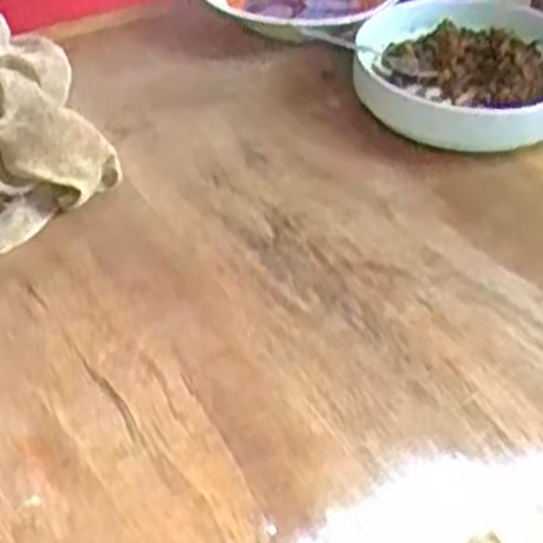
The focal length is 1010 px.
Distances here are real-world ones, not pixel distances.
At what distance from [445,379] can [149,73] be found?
0.449 m

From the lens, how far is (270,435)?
2.005 ft

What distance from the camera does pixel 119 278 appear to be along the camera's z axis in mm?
728

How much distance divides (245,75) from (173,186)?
0.653ft

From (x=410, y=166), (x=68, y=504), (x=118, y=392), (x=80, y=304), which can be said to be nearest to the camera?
(x=68, y=504)

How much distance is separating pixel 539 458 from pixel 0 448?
12.71 inches

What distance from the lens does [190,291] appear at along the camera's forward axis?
70.2cm

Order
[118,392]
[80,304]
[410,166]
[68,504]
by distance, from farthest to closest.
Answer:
[410,166], [80,304], [118,392], [68,504]

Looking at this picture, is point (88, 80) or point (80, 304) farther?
point (88, 80)

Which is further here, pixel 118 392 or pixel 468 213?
pixel 468 213

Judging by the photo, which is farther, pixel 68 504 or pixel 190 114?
pixel 190 114

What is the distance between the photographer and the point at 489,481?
22.58 inches

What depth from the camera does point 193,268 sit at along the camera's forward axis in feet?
2.353

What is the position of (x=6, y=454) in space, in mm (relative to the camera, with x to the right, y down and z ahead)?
(-160, 110, 611)

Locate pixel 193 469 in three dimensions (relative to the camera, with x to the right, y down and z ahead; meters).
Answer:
(-0.046, 0.118, 0.599)

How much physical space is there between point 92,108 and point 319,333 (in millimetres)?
315

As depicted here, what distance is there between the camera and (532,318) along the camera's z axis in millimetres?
674

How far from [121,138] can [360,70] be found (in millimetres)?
218

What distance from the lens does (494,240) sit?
2.454ft

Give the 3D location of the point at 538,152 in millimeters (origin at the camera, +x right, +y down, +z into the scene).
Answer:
(218, -97, 821)

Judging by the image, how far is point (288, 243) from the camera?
2.449 feet

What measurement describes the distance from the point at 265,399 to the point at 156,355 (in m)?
0.081

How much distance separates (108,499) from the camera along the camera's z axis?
58.5 cm
